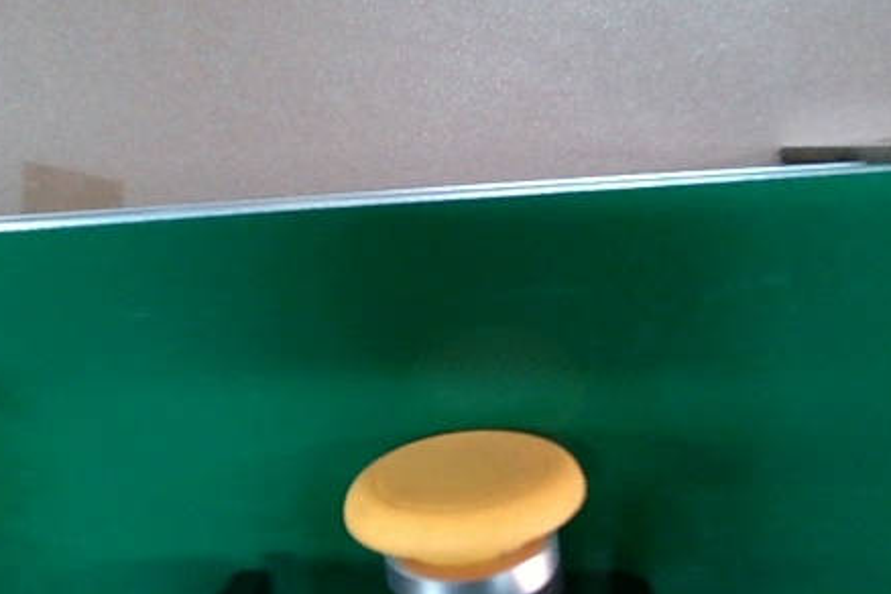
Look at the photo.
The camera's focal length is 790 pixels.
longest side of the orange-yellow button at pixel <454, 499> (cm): 3.9
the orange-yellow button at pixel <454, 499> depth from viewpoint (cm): 12.4
